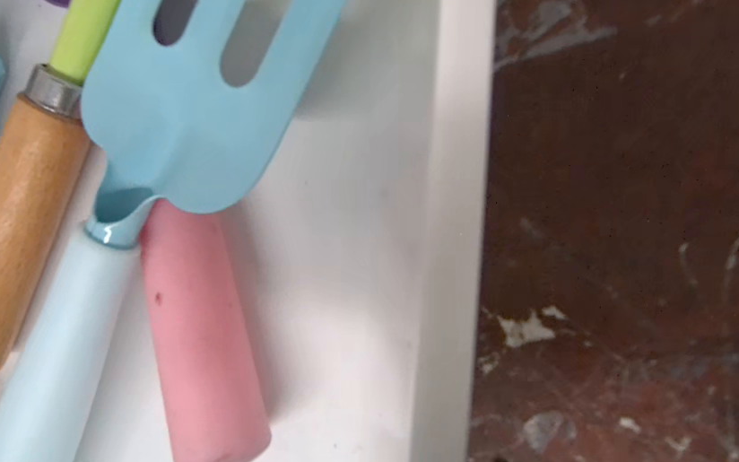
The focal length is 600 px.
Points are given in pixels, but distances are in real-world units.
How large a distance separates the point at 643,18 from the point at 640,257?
5.4cm

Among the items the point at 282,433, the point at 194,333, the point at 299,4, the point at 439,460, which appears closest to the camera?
the point at 439,460

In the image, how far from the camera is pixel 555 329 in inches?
6.33

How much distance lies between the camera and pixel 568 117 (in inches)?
6.18

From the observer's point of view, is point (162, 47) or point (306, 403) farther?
point (306, 403)

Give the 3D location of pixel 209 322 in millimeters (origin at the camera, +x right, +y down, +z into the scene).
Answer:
(-41, 21, 151)

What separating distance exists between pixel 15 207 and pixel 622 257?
15.9 centimetres

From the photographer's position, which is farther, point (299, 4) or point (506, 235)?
point (506, 235)

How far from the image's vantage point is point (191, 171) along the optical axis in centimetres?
13.9

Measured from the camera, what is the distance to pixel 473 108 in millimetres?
91

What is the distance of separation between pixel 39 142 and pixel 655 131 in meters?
0.158

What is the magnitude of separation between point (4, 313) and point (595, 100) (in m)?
0.170

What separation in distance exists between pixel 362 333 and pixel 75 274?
7.4cm

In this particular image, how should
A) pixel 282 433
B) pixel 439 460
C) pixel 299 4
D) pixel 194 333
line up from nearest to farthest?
1. pixel 439 460
2. pixel 299 4
3. pixel 194 333
4. pixel 282 433

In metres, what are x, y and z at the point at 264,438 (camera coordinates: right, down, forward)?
(-0.027, 0.047, 0.154)

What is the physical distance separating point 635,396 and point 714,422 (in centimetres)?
1.7

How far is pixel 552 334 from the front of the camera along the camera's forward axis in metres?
0.161

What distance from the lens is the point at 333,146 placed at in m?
0.164

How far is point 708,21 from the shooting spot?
0.150 meters

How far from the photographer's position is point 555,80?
0.157 metres

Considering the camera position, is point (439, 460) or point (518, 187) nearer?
point (439, 460)

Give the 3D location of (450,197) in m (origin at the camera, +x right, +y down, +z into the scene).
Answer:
(0.011, -0.005, 0.092)

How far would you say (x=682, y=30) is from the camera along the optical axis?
0.151 metres
